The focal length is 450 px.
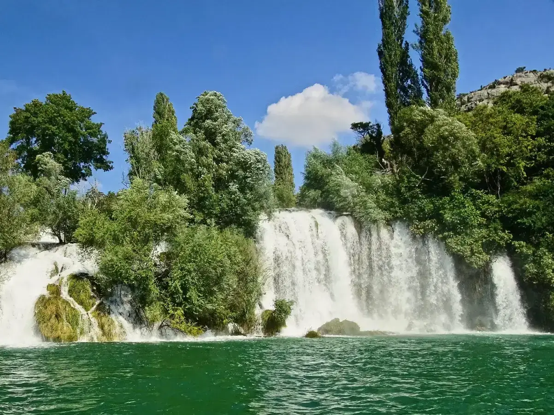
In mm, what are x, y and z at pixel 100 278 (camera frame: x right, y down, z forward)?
(-9312, 3727, 23922)

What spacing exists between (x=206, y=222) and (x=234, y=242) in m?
4.52

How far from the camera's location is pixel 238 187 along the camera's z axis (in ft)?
109

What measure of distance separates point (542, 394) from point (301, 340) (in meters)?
13.8

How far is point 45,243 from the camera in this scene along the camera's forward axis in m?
29.0

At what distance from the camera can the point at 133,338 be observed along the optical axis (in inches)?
932

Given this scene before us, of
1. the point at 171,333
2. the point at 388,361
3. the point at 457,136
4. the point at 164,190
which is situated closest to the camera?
the point at 388,361

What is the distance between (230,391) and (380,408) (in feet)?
12.5

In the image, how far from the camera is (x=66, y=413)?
9.32 meters

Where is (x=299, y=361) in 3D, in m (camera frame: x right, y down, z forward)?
(0.80, 5.41, 15.99)

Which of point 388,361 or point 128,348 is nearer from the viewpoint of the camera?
point 388,361

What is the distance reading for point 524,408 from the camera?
31.9ft

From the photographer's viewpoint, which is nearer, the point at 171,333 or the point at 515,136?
the point at 171,333

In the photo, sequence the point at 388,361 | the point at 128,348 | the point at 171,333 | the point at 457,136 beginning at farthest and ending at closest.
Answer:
the point at 457,136
the point at 171,333
the point at 128,348
the point at 388,361

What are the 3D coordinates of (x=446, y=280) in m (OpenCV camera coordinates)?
(12.38, 5.32, 33.09)

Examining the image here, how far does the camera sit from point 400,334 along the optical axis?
2828cm

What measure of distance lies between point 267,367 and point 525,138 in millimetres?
31565

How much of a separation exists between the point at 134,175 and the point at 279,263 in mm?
14431

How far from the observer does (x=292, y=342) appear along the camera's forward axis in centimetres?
2253

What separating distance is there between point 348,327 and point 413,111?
23269 millimetres

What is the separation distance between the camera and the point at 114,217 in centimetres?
2809

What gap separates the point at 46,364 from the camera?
1466 centimetres
